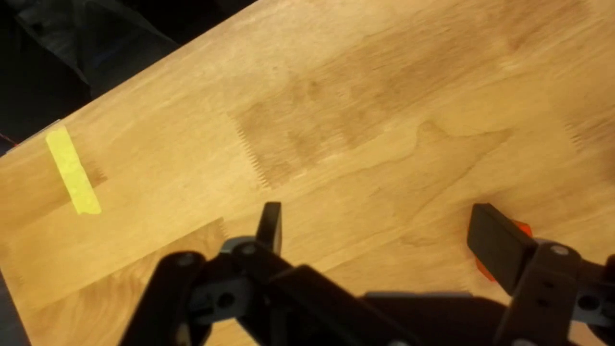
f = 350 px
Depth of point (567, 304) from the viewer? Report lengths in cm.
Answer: about 8.4 cm
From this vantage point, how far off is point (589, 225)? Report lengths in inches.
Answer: about 9.8 in
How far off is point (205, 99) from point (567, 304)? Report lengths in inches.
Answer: about 11.0 in
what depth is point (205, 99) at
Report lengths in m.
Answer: about 0.301 m
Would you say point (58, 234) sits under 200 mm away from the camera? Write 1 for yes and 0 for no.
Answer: 0
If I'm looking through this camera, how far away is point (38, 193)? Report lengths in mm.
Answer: about 331 mm
